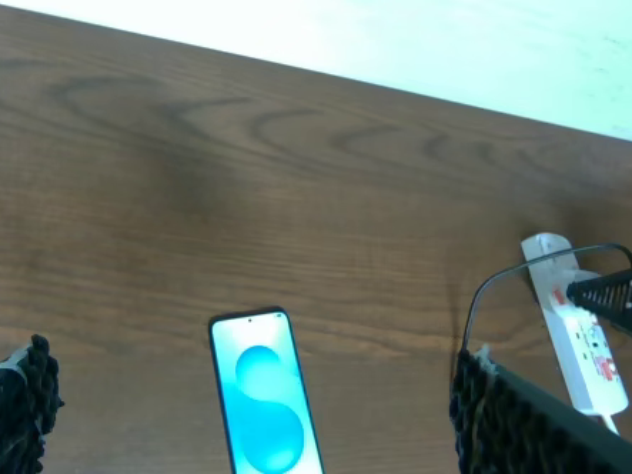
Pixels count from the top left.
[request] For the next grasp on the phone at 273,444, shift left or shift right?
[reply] Right
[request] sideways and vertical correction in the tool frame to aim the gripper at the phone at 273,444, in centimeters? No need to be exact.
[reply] Right by 1 centimeter, down by 26 centimeters
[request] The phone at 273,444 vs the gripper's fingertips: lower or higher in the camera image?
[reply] Lower
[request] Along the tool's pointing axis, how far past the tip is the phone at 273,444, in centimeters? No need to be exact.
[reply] Approximately 19 centimeters
